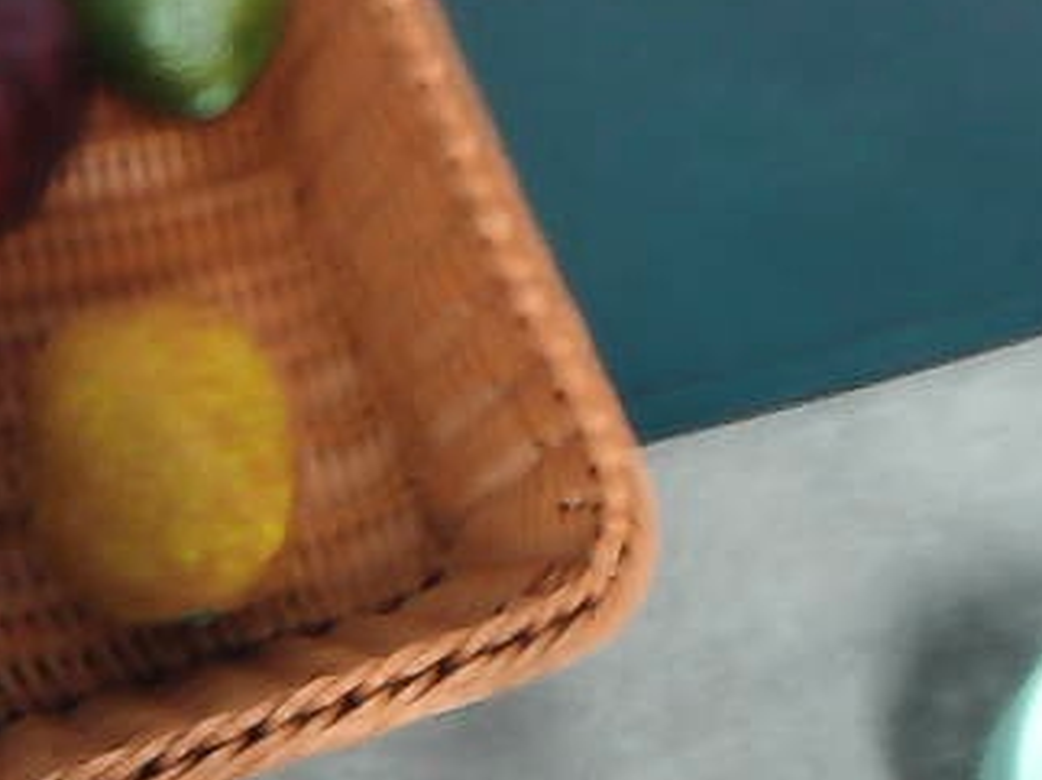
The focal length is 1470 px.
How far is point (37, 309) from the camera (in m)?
0.35
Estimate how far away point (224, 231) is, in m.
0.37
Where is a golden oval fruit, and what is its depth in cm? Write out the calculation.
Location: (163, 457)
Edge pixels: (157, 299), (174, 619)
Apparent size = sqrt((174 - 157)^2 + (619 - 299)^2) = 320 px
Actual size: about 6.7 cm
Depth = focal length * actual size / apparent size = 1470 * 6.7 / 320 = 30.8 cm
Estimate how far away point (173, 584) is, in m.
0.30
